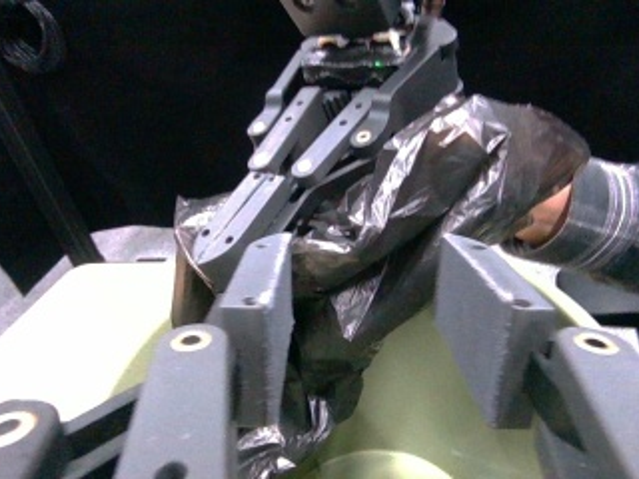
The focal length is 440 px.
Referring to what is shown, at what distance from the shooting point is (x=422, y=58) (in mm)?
159

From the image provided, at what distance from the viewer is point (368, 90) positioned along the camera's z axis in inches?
6.59

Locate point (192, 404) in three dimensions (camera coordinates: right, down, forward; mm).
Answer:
(-16, 21, 56)

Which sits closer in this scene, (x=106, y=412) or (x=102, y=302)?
(x=106, y=412)

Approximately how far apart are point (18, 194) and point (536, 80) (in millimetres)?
1645

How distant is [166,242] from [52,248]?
1.325 ft

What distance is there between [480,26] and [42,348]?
114.6cm

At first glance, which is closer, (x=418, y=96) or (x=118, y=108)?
(x=418, y=96)

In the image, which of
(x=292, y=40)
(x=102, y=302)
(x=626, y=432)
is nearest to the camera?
(x=626, y=432)

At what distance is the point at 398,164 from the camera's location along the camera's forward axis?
5.74 inches

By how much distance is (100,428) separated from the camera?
0.212 feet

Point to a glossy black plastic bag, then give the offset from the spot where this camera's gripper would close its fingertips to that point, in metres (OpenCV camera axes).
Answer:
(404, 230), offset (0.016, -0.011, 0.030)

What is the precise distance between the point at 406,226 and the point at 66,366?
1.599 feet

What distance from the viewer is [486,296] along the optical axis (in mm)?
83

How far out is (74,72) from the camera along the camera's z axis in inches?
54.25

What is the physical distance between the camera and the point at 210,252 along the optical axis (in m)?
0.137

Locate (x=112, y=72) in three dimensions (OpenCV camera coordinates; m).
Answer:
(-0.643, -0.520, 1.355)

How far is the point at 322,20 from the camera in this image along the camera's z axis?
0.180 m
